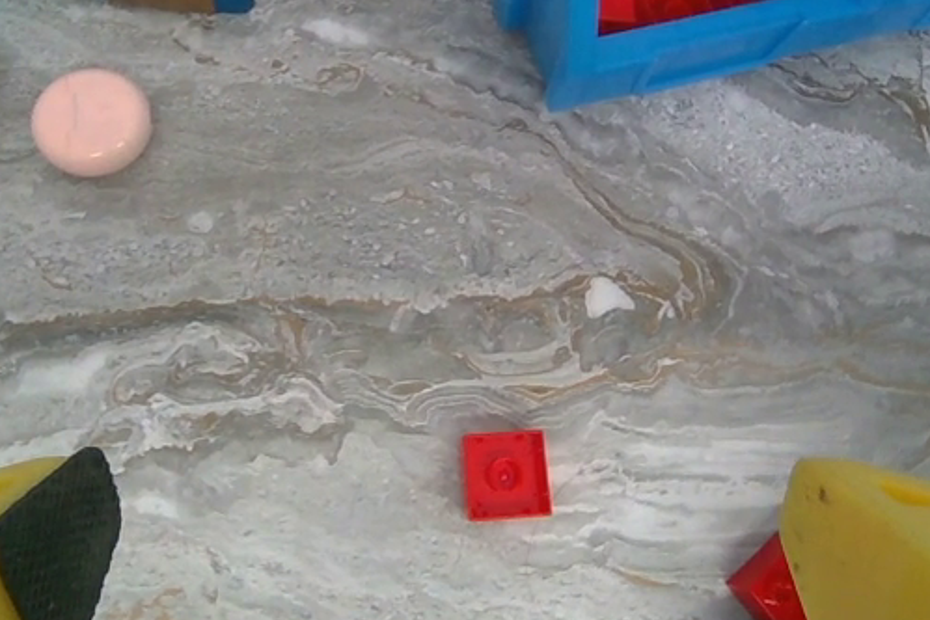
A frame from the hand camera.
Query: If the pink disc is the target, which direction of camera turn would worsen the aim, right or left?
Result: right
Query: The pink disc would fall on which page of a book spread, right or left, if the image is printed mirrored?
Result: right
